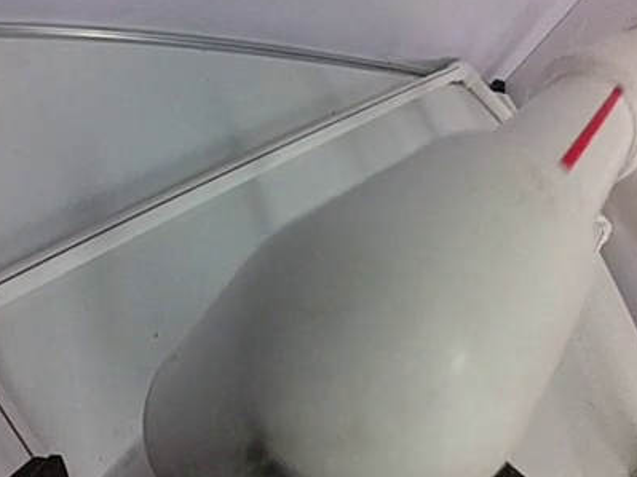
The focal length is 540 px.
1. Please report the distance between the lens and the spot at pixel column 535, row 421. Roughly is fine. Don't use digits.
Five hundred ninety-four millimetres.
2. is the spot at pixel column 64, row 74 behind the spot at pixel column 88, row 410 depth-wise
Write 1 for yes and 0 for no.
1
3. Is the spot at pixel column 482, row 42 nearer the camera than the spot at pixel column 227, row 241, or is it the reverse?
The spot at pixel column 227, row 241.
